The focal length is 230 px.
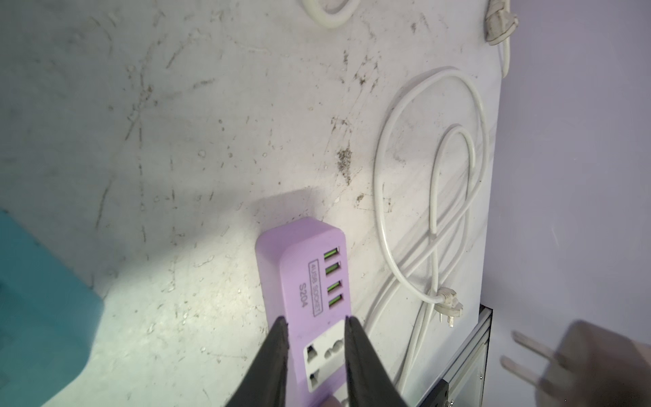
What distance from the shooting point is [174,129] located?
0.110m

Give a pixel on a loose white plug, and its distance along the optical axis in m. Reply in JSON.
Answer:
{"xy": [449, 303], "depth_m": 0.288}

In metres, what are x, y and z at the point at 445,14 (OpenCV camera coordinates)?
(0.133, -0.183, 0.242)

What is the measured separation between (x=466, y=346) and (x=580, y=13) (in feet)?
1.749

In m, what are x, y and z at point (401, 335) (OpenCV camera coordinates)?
(0.096, 0.150, 0.271)

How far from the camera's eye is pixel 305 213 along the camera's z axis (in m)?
0.164

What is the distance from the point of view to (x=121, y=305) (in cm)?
10.6

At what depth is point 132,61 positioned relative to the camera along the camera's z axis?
0.319 ft

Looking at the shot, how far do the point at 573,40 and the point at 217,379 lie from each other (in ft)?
1.925

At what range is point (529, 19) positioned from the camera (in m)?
0.371

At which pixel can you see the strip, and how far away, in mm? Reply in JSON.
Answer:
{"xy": [302, 268], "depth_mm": 131}

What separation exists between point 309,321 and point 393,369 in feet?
0.659

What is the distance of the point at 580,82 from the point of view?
34.6 centimetres

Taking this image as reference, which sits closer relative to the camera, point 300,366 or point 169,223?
point 169,223

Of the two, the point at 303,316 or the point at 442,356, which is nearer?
the point at 303,316

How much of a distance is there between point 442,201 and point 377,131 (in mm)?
153

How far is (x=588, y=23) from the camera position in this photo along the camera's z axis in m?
0.331

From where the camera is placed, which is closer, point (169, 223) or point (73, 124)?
point (73, 124)

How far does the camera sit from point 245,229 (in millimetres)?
138
